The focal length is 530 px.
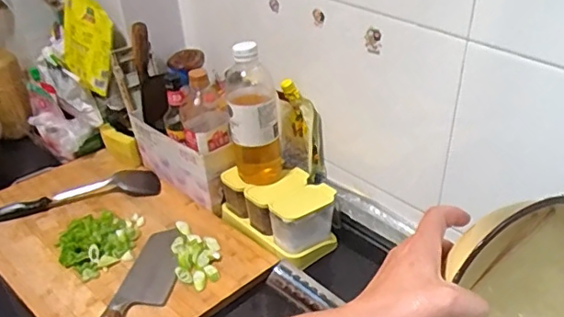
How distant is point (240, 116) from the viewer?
0.857 metres

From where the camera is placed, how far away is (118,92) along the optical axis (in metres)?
1.089

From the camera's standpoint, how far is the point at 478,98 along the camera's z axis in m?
0.694

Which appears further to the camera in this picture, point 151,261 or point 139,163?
point 139,163

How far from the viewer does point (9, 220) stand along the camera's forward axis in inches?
39.02

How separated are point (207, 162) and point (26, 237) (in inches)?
13.43

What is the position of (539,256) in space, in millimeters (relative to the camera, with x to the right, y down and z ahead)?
(227, 87, 447)

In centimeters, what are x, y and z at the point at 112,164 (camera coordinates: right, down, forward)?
(-33.0, 1.8, 109.1)

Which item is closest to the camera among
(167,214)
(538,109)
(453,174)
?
(538,109)

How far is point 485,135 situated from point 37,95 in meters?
0.884

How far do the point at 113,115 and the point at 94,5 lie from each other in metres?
0.208

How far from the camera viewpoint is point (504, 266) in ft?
1.475

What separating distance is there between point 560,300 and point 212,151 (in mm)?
619

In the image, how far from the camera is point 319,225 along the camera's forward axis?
87.7cm

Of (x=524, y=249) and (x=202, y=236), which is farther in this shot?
(x=202, y=236)

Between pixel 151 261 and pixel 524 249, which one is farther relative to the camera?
pixel 151 261

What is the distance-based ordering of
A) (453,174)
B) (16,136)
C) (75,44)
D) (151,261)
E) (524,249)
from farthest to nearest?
(16,136) → (75,44) → (151,261) → (453,174) → (524,249)

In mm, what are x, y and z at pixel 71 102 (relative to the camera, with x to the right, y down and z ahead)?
(-410, -104, 1107)

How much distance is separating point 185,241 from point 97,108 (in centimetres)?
36.9

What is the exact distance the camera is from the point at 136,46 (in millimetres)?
1029

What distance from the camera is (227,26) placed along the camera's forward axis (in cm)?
107.0

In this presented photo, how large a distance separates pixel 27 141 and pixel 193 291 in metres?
0.620

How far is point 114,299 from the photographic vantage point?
79.7 centimetres
